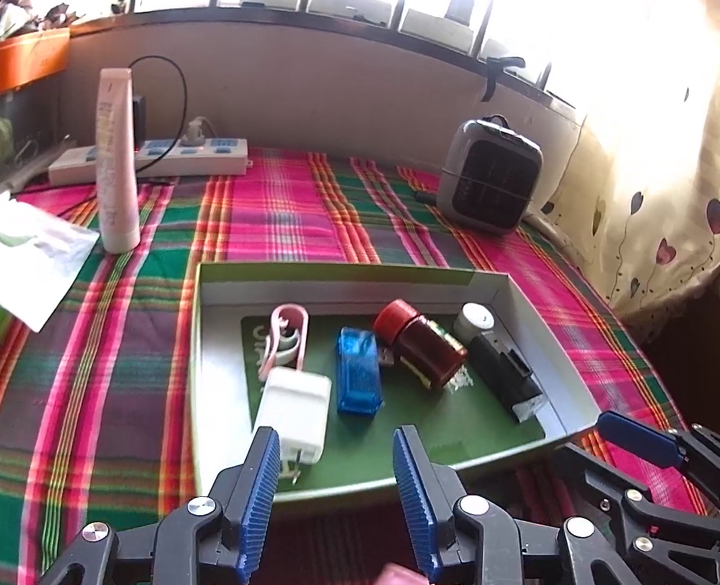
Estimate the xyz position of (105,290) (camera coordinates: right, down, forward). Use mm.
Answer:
(-178, -7, 212)

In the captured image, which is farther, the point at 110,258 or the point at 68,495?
the point at 110,258

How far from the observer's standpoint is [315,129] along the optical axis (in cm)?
53.5

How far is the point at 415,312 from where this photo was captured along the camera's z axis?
0.223 meters

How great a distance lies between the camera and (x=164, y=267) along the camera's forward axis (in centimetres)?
24.2

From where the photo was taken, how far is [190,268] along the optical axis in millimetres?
249

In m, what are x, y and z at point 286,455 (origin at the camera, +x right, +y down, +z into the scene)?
(-0.033, 0.074, 0.152)

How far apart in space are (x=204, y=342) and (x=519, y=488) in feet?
0.681

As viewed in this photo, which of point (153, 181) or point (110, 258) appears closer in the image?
point (110, 258)

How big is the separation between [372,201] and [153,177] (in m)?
0.259

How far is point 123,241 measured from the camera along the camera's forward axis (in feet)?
0.791

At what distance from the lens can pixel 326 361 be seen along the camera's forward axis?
214 millimetres

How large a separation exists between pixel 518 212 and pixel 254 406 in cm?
38.8

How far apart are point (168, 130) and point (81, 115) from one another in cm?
17.0

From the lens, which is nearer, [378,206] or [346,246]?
[346,246]

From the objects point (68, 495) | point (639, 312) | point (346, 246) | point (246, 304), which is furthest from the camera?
point (639, 312)

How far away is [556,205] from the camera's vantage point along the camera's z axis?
613 millimetres

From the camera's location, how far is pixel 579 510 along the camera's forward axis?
171 mm

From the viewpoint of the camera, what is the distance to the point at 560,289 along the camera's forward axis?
1.291 feet

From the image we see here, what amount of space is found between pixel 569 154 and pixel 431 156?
0.259m

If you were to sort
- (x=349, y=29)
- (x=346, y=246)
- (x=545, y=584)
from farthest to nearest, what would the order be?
(x=349, y=29), (x=346, y=246), (x=545, y=584)

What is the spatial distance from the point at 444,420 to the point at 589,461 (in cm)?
9.4

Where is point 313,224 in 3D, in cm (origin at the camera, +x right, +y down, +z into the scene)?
(-4.3, -6.5, 33.9)
